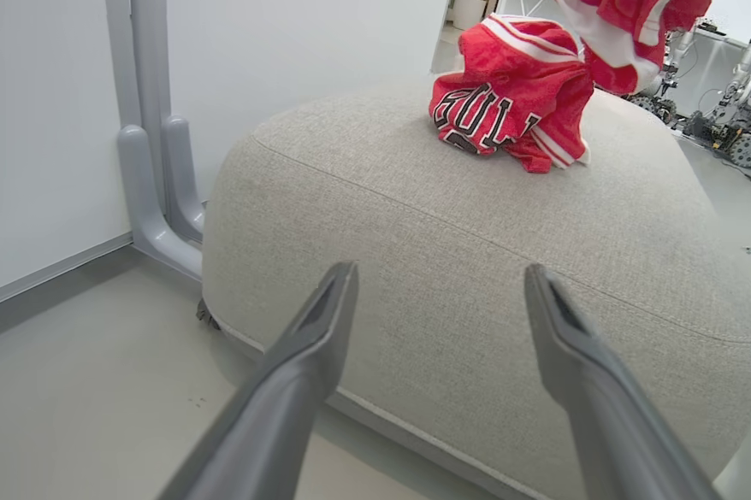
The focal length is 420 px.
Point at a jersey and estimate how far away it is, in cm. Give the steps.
Pixel: (509, 103)
Opposite edges: (434, 84), (586, 101)
Size in pixels = sqrt((586 - 434)^2 + (101 - 84)^2) = 153 px
Actual size: about 15.0 cm
Distance from the camera = focal length * actual size / size in pixels = 420 * 15.0 / 153 = 41.2 cm
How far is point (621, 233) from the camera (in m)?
0.363
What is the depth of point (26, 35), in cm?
39.6
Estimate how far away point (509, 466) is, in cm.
39.0
